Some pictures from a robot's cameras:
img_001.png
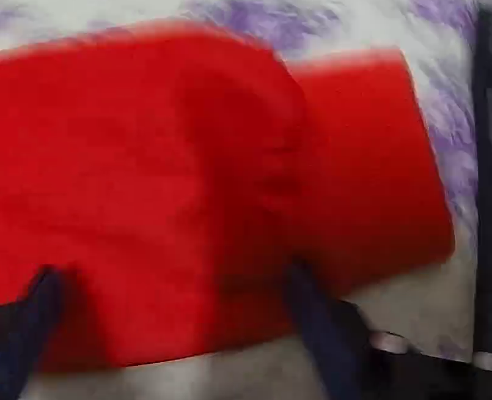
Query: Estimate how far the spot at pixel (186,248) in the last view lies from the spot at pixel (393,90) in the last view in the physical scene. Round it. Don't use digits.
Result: nine centimetres
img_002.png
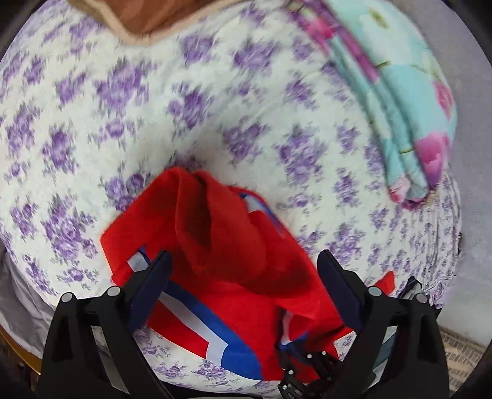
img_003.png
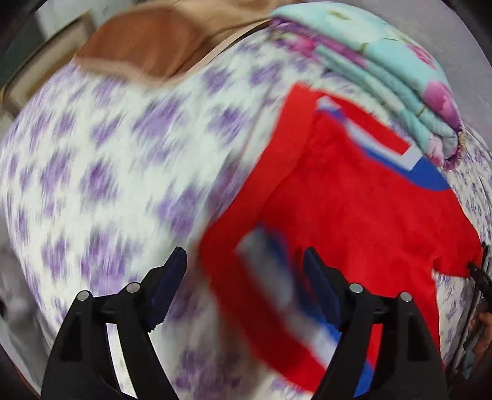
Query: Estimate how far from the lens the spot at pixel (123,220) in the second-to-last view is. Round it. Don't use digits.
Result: fourteen centimetres
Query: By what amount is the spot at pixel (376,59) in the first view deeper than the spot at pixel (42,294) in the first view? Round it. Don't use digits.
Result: five centimetres
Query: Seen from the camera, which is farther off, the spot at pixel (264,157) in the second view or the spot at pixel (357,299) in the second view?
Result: the spot at pixel (264,157) in the second view
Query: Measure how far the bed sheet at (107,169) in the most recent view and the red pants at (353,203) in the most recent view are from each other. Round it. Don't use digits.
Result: twenty-five centimetres
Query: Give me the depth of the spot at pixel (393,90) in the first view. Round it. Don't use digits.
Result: thirteen centimetres
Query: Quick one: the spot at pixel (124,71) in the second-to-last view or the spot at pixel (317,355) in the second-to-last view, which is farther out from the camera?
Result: the spot at pixel (317,355) in the second-to-last view
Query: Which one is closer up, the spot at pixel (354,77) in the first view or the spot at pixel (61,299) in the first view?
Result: the spot at pixel (61,299) in the first view
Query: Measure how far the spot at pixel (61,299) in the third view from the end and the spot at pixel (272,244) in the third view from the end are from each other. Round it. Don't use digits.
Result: six centimetres
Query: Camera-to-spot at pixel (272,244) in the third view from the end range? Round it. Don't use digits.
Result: eleven centimetres
